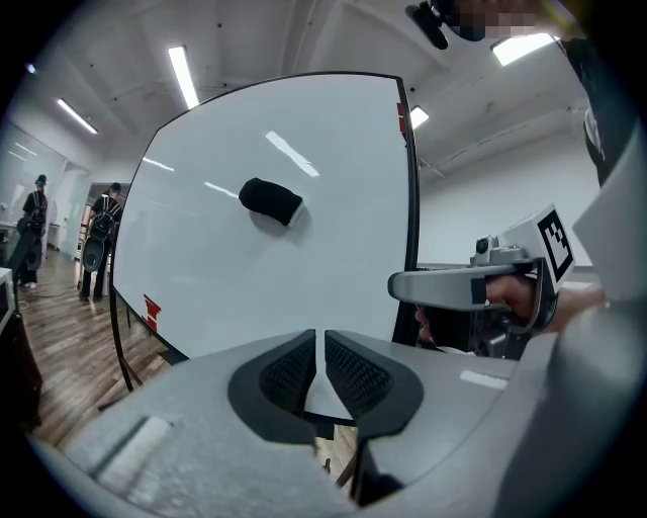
**Given pixel x=184, y=243 and pixel x=286, y=265, return the one farther from the camera.**
pixel x=184, y=243

**What distance is pixel x=277, y=157 from the camera at in centimeters? Roughly is fine.**
29

**Quick one: depth of pixel x=425, y=284 in centimeters? Roughly is fine.**
11

**I'd like the distance from the camera to the whiteboard at x=254, y=294. (Unit: centimeters) Roughly is fine.**
26

**depth of pixel x=335, y=194
(Unit: centimeters) Roughly is fine.**
26

**Depth reading at pixel x=370, y=266 in centimeters? Roughly is fine.**
24

